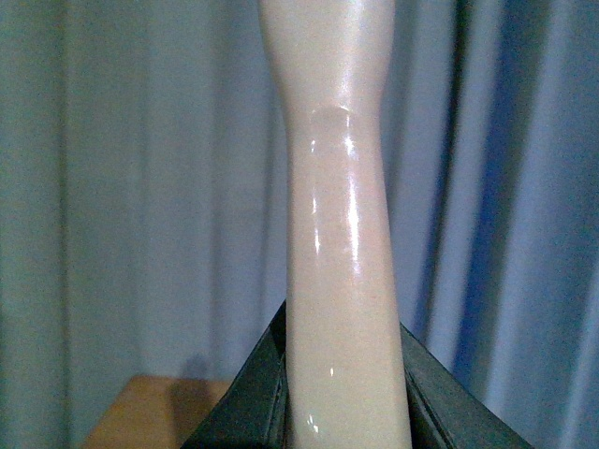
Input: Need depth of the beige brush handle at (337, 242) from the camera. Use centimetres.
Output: 8 cm
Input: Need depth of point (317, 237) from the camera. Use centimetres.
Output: 8 cm
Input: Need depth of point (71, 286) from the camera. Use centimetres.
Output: 63 cm
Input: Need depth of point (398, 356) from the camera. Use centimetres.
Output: 8 cm
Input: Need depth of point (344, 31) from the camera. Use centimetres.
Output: 9 cm
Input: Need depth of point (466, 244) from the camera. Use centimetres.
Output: 60 cm
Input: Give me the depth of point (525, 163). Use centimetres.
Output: 57 cm
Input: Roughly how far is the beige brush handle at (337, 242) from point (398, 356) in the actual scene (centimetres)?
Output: 3 cm
